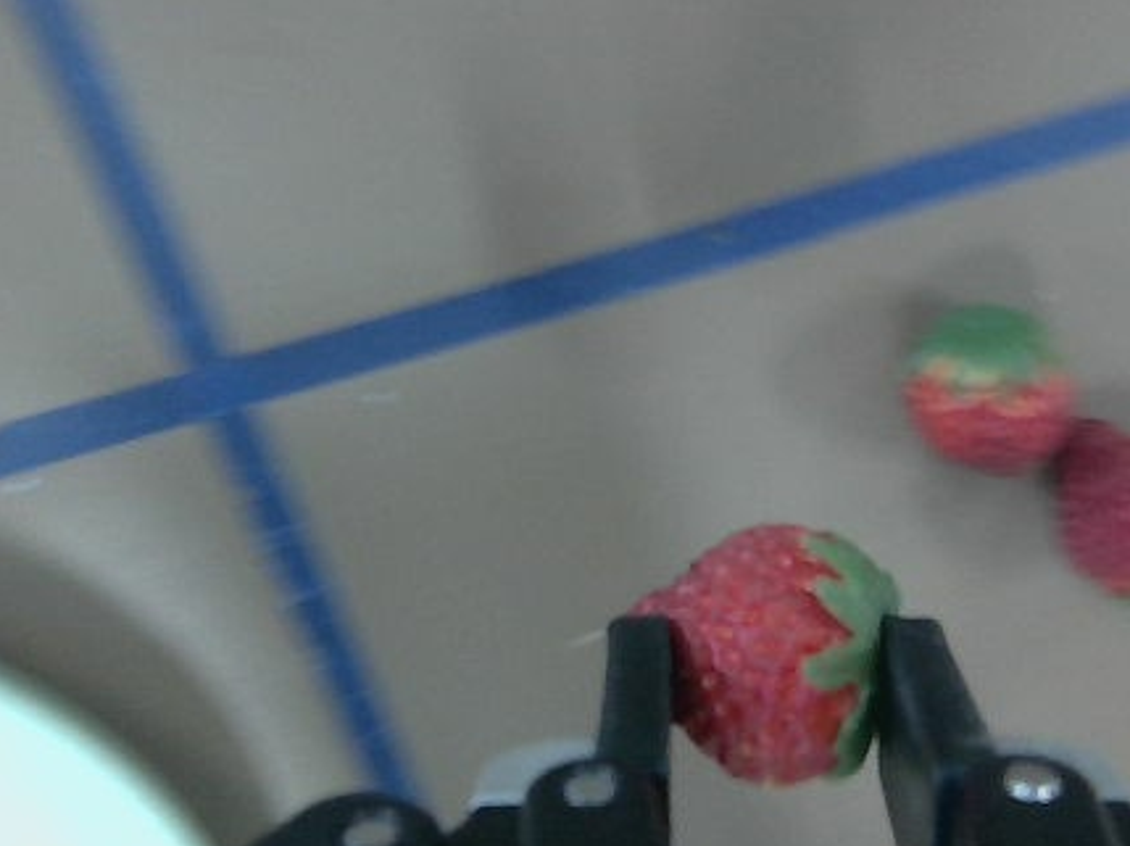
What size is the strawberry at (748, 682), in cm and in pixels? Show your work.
Actual size ≈ 3.1 cm
Edges: (730, 773), (781, 525)
Size in the image = √((781 - 730)² + (773 - 525)²) = 253 px
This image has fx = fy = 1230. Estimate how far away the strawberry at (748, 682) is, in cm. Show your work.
Distance = focal length × actual size / size in the image = 1230 × 3.1 / 253 = 15.1 cm
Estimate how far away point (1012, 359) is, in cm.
23.7
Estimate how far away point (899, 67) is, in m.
0.225
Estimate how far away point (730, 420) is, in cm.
23.9
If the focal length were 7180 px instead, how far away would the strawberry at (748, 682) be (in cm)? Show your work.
Distance = focal length × actual size / size in the image = 7180 × 3.1 / 253 = 88.0 cm
